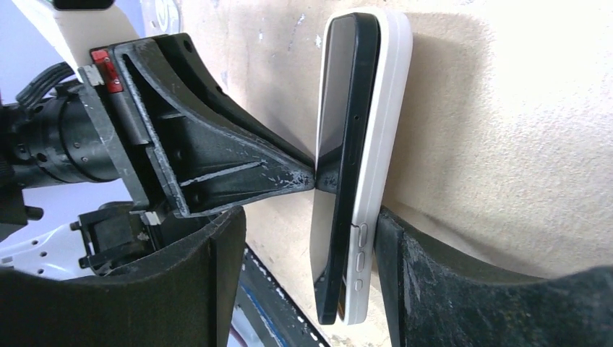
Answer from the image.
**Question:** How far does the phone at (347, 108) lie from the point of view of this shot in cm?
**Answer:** 11.9 cm.

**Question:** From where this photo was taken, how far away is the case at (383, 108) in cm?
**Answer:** 11.7 cm.

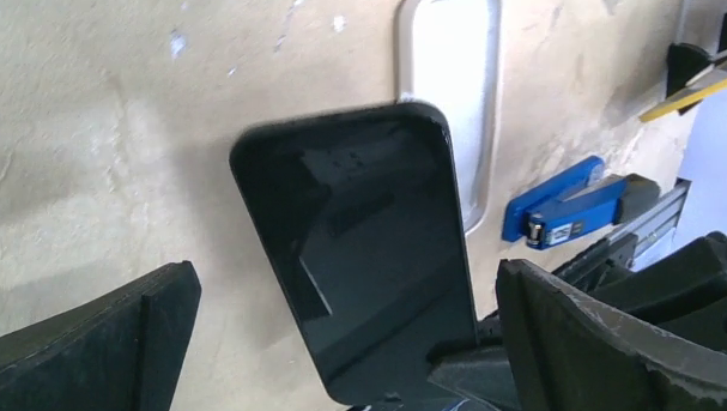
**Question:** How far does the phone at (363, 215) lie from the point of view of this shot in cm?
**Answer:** 17.1 cm.

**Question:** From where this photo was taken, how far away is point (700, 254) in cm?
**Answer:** 19.4 cm.

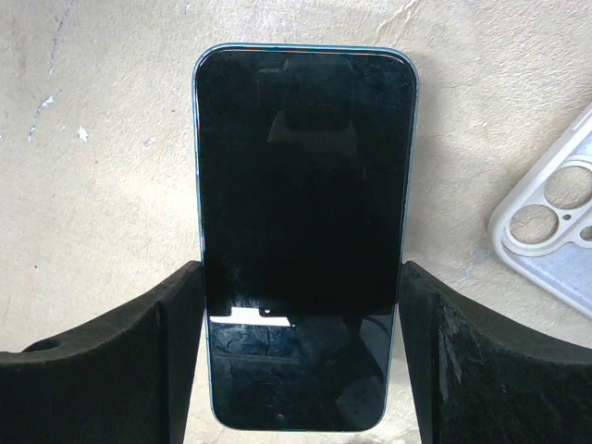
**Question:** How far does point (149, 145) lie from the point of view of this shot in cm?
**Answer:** 18.5 cm.

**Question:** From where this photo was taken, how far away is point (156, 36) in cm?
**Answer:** 16.5 cm.

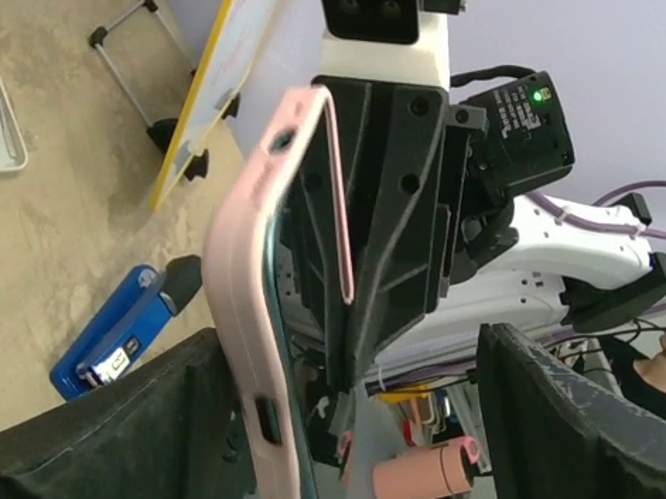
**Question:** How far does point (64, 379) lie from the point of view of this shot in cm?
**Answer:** 43.2 cm.

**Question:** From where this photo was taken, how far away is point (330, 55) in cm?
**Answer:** 26.7 cm.

